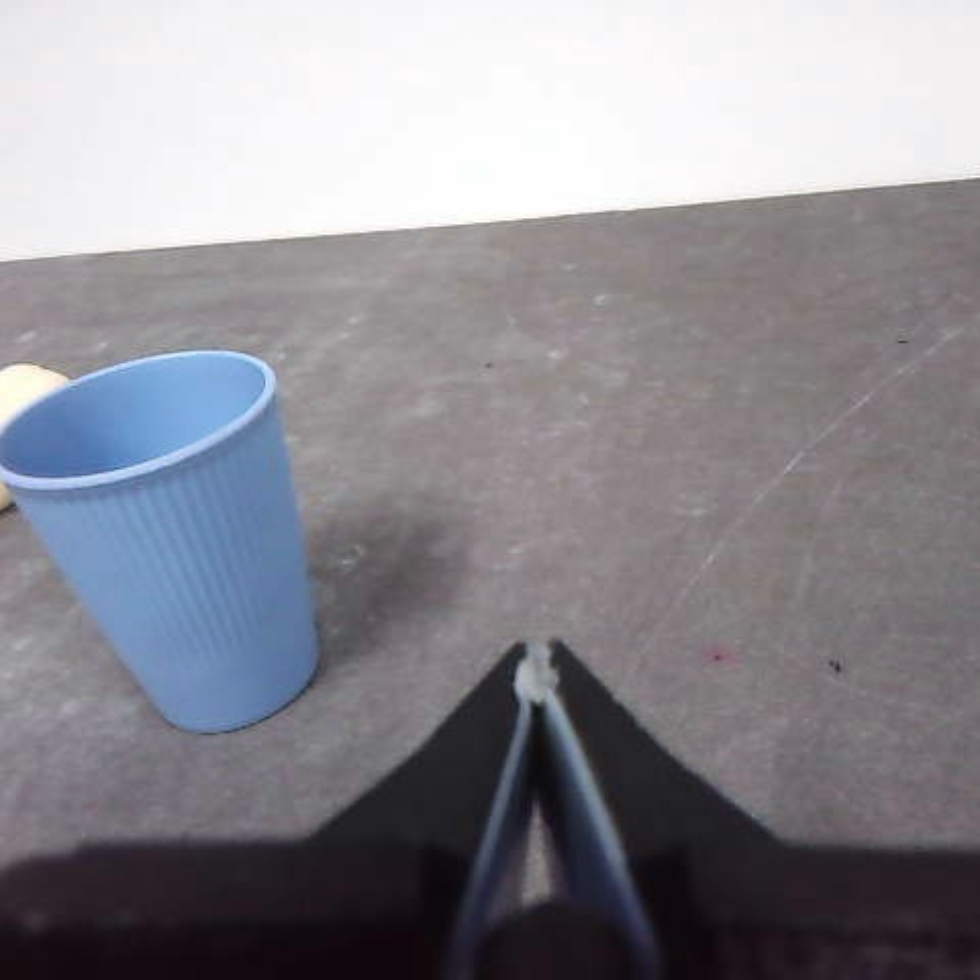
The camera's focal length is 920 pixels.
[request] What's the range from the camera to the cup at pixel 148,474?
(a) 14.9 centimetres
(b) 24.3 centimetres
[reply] (b)
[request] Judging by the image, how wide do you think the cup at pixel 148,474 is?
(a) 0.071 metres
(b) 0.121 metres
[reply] (a)
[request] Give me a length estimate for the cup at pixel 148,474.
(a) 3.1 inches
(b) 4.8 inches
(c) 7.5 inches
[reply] (b)
